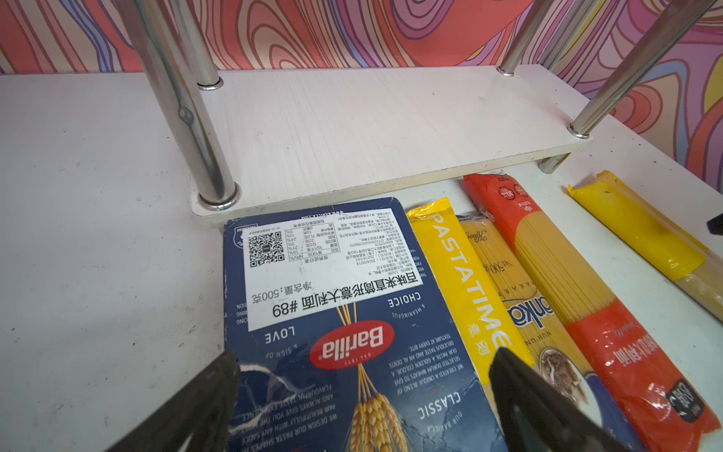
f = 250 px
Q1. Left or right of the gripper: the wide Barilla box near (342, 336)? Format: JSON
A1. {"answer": "left"}

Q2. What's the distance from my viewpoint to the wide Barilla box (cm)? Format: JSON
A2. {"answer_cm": 15.2}

